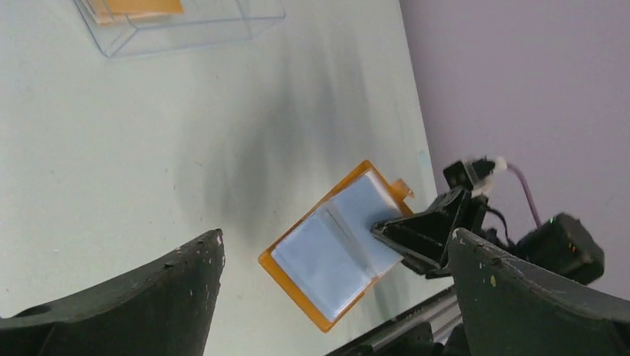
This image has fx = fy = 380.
<question>Is the spot at x=0, y=127 more distant from the camera than 210mm?
[A] No [B] Yes</question>
<answer>[B]</answer>
<question>Would you say the spot at x=424, y=63 lies more than 400mm from where the camera is?
[A] No [B] Yes</question>
<answer>[B]</answer>
<question>How far off is the spot at x=281, y=93 from whoever took this picture?
[A] 925mm [B] 513mm</question>
<answer>[B]</answer>
<question>Who's farther from the camera here, the spot at x=595, y=158 or the spot at x=146, y=215?
[A] the spot at x=146, y=215 [B] the spot at x=595, y=158</question>
<answer>[B]</answer>
